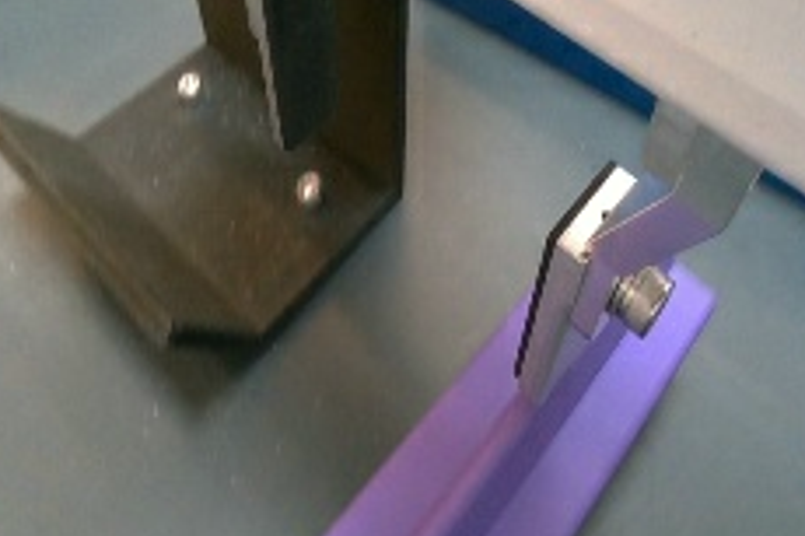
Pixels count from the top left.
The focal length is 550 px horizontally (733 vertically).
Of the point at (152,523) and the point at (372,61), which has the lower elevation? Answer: The one that's lower is the point at (152,523).
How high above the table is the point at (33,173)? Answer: The point at (33,173) is 3.7 cm above the table.
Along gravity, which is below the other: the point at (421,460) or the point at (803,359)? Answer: Of the point at (421,460) and the point at (803,359), the point at (803,359) is lower.
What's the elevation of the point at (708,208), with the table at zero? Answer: Measured up from the table, the point at (708,208) is at 9.3 cm.
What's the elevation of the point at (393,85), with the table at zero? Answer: The point at (393,85) is 4.1 cm above the table.
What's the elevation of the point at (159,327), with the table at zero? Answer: The point at (159,327) is 3.6 cm above the table.
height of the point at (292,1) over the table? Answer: The point at (292,1) is 8.2 cm above the table.
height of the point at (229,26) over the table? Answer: The point at (229,26) is 2.2 cm above the table.
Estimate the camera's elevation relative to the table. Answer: The lens's height over the table is 15.6 cm.
